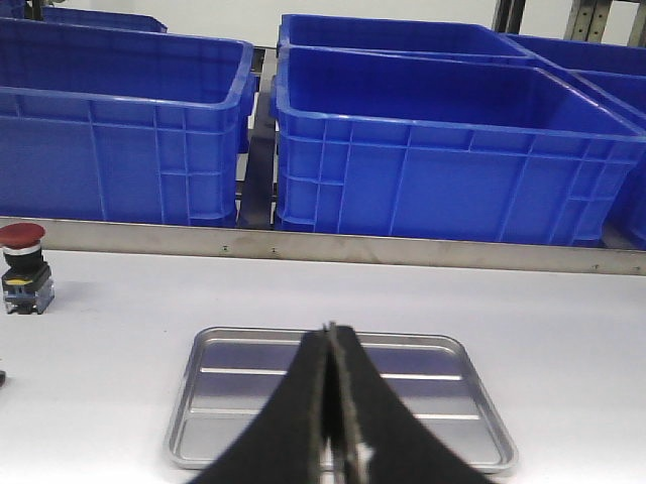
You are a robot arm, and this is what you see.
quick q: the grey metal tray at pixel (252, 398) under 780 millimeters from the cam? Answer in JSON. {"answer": true}
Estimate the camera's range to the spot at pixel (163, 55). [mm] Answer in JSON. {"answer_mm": 770}
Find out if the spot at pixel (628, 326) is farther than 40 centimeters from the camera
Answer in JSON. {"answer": true}
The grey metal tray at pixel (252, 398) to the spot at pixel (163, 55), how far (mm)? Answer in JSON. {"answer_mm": 590}
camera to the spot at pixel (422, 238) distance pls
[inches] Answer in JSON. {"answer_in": 23.7}
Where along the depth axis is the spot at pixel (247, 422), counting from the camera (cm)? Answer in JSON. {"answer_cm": 35.4}
